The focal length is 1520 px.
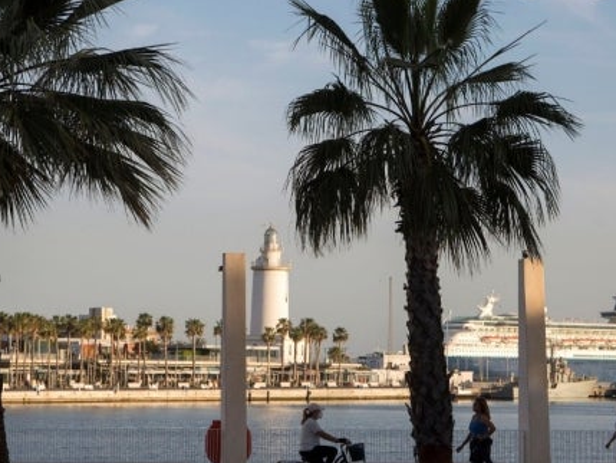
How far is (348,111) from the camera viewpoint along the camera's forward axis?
51.5 ft

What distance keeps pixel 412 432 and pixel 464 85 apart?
3.63 meters

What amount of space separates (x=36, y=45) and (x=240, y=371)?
1050 centimetres

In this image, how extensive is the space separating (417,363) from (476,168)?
206 centimetres

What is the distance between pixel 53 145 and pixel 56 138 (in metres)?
0.10

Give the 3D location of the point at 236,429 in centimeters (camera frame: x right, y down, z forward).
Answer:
(-106, 292, 2255)

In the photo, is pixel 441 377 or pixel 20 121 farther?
pixel 441 377

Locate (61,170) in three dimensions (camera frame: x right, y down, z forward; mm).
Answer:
(-2114, -523, 13058)

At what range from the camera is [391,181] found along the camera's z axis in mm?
15306

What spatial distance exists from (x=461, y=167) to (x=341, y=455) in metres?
6.11

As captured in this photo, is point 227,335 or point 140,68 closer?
point 140,68

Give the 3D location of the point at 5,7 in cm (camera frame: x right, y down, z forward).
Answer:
(-260, -191, 1307)

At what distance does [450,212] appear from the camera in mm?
14916

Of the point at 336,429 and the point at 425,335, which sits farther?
the point at 336,429

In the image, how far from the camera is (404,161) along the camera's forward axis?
1509cm

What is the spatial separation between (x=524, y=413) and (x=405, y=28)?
9.98 metres

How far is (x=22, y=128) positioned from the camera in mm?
12560

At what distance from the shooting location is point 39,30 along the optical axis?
504 inches

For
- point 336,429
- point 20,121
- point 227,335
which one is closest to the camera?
point 20,121

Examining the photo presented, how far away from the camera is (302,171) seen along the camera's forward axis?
617 inches

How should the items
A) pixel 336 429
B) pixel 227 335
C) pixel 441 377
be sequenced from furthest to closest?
pixel 336 429, pixel 227 335, pixel 441 377

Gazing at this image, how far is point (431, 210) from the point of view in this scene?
15083 mm

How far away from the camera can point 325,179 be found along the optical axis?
1545 cm
